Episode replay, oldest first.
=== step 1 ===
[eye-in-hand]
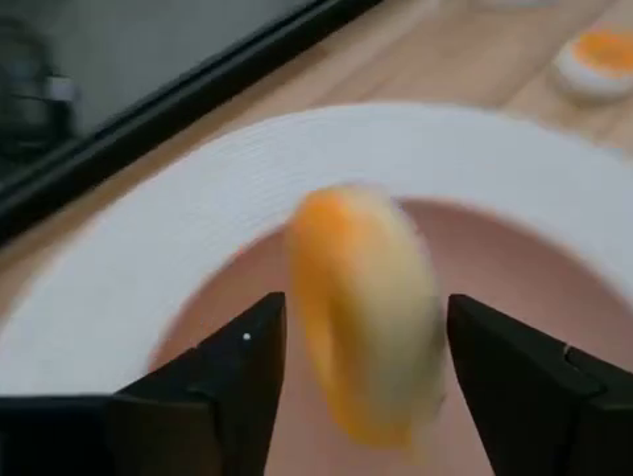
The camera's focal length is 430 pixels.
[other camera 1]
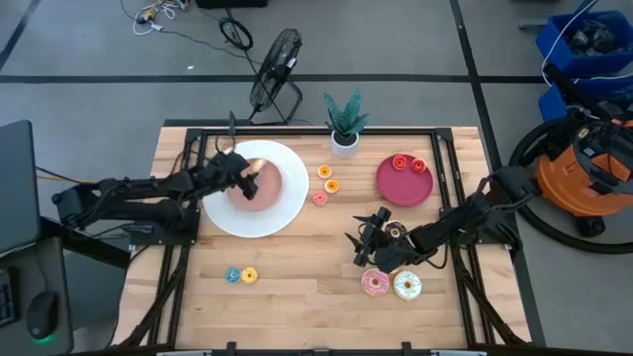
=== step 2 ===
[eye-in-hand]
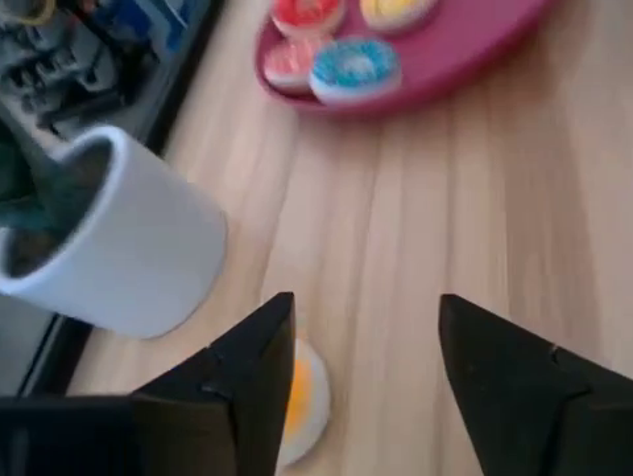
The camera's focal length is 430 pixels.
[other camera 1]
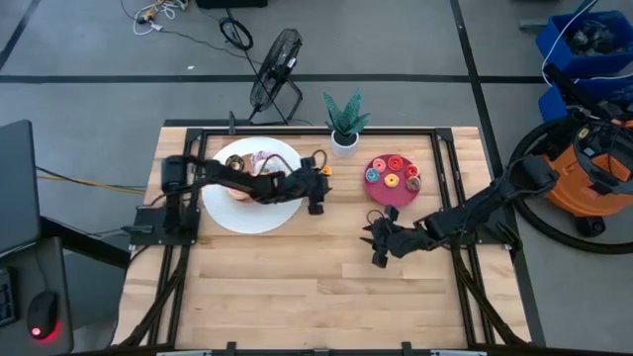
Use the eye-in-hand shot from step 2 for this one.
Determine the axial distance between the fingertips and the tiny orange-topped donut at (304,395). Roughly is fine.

~33 millimetres

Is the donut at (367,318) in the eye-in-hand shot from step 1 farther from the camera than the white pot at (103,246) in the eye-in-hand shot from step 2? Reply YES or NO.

NO

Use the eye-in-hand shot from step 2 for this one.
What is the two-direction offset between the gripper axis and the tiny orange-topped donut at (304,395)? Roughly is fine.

left 20 millimetres and down 51 millimetres

